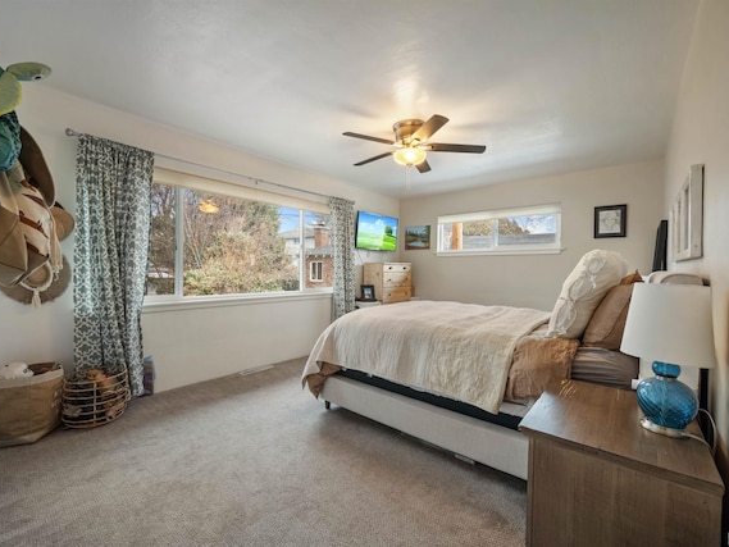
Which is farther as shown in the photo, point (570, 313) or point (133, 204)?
point (133, 204)

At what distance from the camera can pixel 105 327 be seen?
8.43 feet

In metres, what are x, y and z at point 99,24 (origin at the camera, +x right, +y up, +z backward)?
(-1.43, 1.35, -1.71)

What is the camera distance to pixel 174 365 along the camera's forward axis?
10.1 ft

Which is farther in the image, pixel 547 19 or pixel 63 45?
pixel 63 45

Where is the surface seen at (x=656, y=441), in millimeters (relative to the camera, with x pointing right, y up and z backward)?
(927, -532, -963)

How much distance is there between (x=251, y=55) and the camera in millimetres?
1903

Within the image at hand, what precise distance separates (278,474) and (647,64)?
3.35 m

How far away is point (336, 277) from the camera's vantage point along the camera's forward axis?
4.50 meters

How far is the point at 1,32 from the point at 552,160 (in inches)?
182

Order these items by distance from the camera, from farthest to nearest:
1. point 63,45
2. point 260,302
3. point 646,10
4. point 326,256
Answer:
point 326,256
point 260,302
point 63,45
point 646,10

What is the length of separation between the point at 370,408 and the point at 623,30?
2736 millimetres

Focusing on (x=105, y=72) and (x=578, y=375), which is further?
(x=105, y=72)

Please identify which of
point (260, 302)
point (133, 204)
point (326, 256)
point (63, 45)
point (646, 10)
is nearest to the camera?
point (646, 10)

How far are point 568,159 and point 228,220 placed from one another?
399cm

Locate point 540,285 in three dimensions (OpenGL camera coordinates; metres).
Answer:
(2.45, -0.16, -4.26)

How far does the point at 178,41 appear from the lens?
1.81 metres

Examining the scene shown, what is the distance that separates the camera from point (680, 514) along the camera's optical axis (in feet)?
2.65

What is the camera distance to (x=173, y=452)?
2037mm

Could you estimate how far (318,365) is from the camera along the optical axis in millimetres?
2557

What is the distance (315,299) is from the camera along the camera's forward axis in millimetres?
4413

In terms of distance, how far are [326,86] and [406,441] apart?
2.56 metres

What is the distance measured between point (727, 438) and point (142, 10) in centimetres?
302
